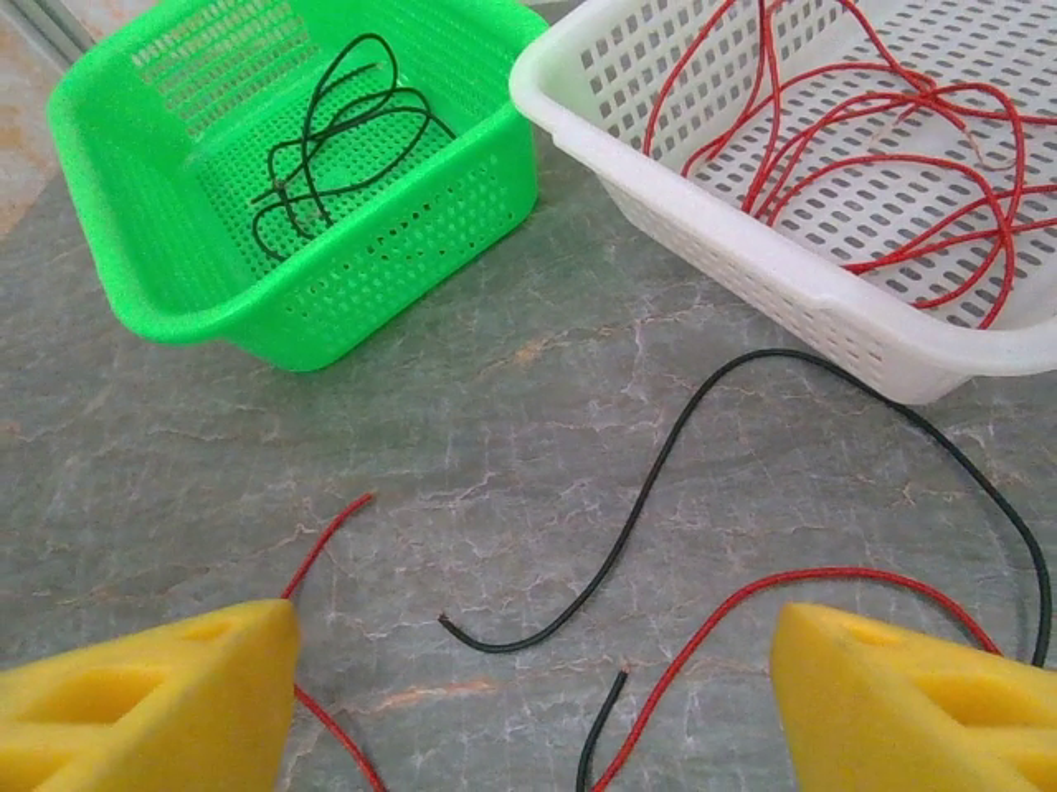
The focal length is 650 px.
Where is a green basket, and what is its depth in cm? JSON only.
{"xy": [413, 264], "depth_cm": 35.8}
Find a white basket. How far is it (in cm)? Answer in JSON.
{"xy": [727, 248], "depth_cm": 22.5}
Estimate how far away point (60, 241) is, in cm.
55.4
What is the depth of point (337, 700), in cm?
28.7
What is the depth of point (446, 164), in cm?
30.0
